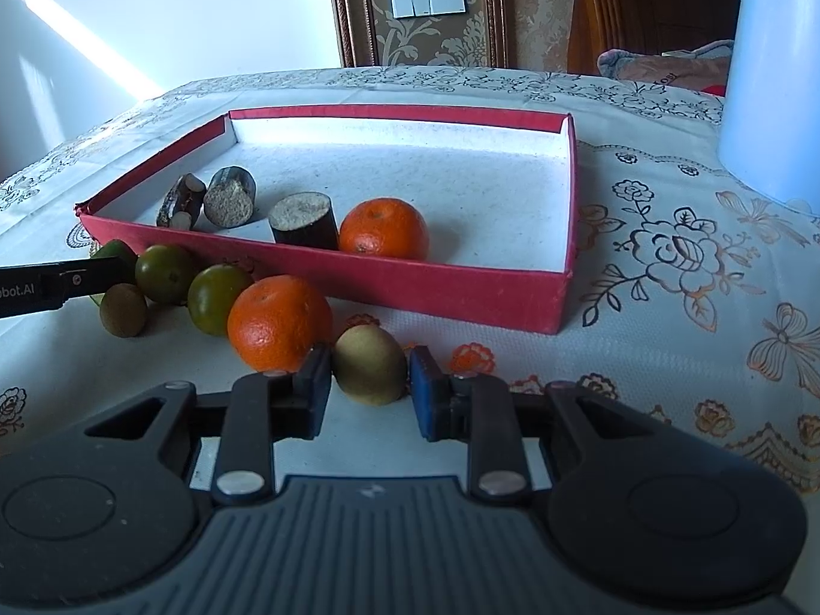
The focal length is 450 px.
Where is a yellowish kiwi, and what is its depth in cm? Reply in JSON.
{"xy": [370, 367], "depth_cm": 13.3}
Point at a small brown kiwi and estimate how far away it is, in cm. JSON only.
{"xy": [124, 310], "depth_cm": 20.2}
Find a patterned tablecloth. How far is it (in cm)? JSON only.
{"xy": [684, 286], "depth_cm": 18.5}
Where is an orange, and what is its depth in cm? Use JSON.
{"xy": [383, 228], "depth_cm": 20.6}
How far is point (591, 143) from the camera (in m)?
0.34
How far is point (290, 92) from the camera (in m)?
0.58
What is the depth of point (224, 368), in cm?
18.6
